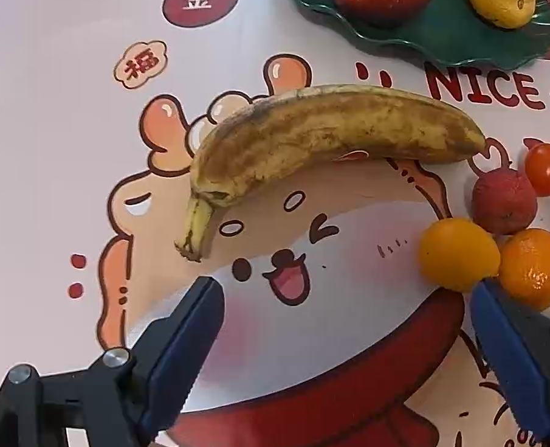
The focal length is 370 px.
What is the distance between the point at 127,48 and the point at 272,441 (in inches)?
9.15

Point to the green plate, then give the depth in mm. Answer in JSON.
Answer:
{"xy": [443, 34], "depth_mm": 207}

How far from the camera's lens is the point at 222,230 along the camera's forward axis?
0.562 ft

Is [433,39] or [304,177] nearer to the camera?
[304,177]

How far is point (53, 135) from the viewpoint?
189 millimetres

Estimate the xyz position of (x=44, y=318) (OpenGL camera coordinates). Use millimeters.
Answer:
(-117, -49, -156)

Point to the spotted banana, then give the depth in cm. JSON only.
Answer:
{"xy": [322, 137], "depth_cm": 15.4}

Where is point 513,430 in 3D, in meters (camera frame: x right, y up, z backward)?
(0.109, -0.107, -0.135)

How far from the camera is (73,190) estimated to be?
0.584 feet

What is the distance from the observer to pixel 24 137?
18.9 centimetres

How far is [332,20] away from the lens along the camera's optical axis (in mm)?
218

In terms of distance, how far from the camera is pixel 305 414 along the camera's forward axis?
0.473ft

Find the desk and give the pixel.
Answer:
[12, 64]

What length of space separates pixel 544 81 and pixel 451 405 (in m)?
0.231

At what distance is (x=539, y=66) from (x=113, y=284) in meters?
0.314

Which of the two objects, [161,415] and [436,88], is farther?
[436,88]

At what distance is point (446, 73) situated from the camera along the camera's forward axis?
0.204 meters

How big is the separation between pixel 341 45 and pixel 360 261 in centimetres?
13.4

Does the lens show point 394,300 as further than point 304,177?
No

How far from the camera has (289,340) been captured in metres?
0.155
